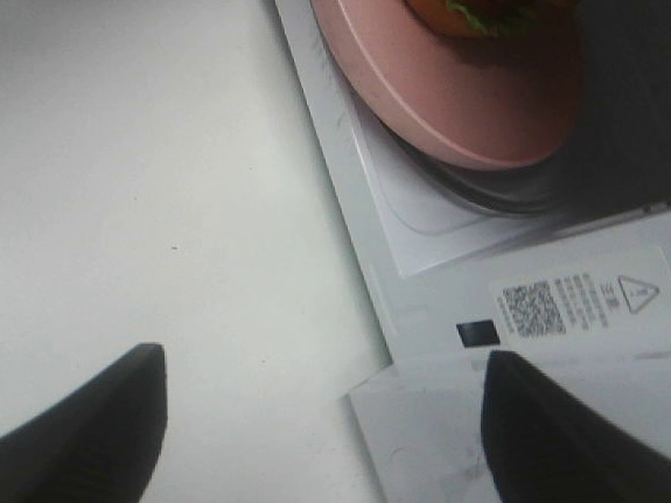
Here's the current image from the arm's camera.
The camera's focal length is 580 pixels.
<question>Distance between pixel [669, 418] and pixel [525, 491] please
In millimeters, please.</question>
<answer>95 mm</answer>
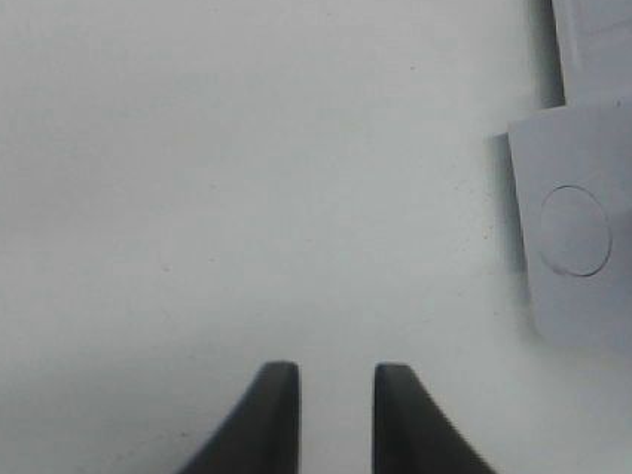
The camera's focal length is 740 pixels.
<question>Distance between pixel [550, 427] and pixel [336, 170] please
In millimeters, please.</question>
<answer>157 mm</answer>
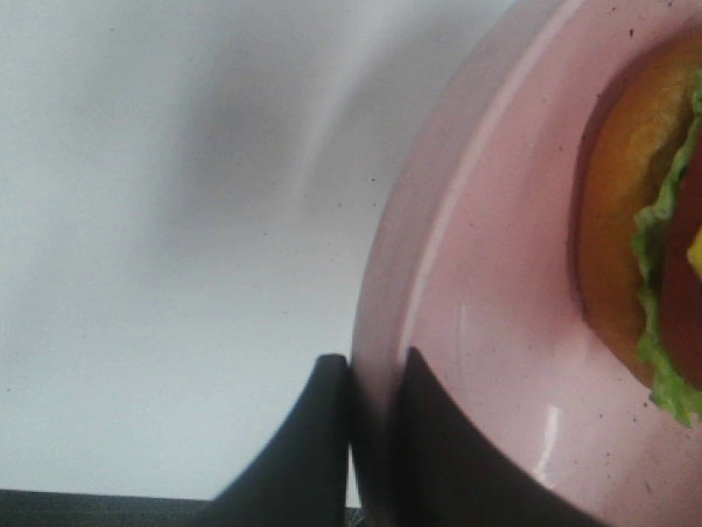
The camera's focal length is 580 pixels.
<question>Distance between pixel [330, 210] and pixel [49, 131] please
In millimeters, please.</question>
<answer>99 mm</answer>
